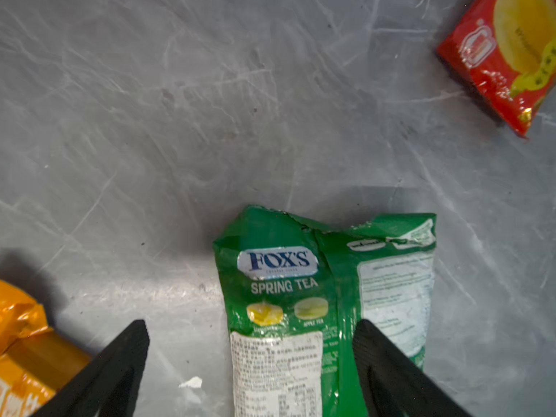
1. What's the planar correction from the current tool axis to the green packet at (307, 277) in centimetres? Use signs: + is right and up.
[+3, +0]
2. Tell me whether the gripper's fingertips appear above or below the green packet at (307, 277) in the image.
below
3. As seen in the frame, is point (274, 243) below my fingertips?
no
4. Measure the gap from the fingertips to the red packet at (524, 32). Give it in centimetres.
22
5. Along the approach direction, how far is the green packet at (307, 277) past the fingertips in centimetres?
3
